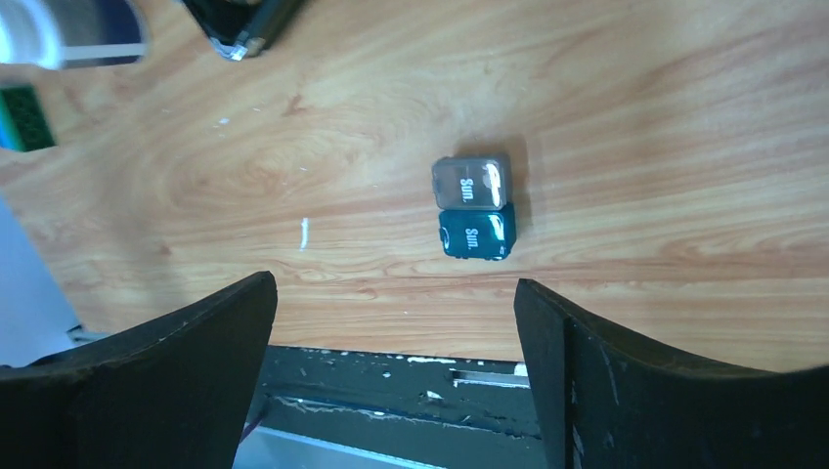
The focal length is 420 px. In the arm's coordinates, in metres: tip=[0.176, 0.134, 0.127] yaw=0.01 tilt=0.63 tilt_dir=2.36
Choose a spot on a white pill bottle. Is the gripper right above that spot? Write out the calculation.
White pill bottle: at (59, 33)
Spot straight below the gripper: (479, 199)
Gap right in the picture ~ -0.277 m
Gap up in the picture ~ 0.083 m
Picture right, in the arm's axes = (cos(yaw), sin(yaw)) = (cos(0.01), sin(0.01)) = (1.000, 0.010)
Picture up, in the arm's axes = (-sin(yaw), cos(yaw)) = (-0.010, 1.000)
Move = gap right * picture right + gap up * picture up = -0.277 * (1.000, 0.010) + 0.083 * (-0.010, 1.000) = (-0.278, 0.080) m
Target = tip + move = (0.176, 0.134) + (-0.278, 0.080) = (-0.102, 0.214) m
Distance to move = sqrt((-0.278)**2 + 0.080**2) = 0.289 m
Lined up (within 0.02 m)? 0.289 >= 0.02, so no
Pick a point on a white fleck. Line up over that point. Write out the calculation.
White fleck: at (413, 359)
Spot straight below the gripper: (479, 199)
Gap right in the picture ~ -0.056 m
Gap up in the picture ~ -0.154 m
Picture right, in the arm's axes = (cos(yaw), sin(yaw)) = (cos(0.01), sin(0.01)) = (1.000, 0.010)
Picture up, in the arm's axes = (-sin(yaw), cos(yaw)) = (-0.010, 1.000)
Move = gap right * picture right + gap up * picture up = -0.056 * (1.000, 0.010) + (-0.154) * (-0.010, 1.000) = (-0.054, -0.155) m
Target = tip + move = (0.176, 0.134) + (-0.054, -0.155) = (0.122, -0.021) m
Distance to move = sqrt((-0.054)**2 + (-0.155)**2) = 0.164 m
Lined up to begin with (within 0.02 m)? 0.164 >= 0.02, so no
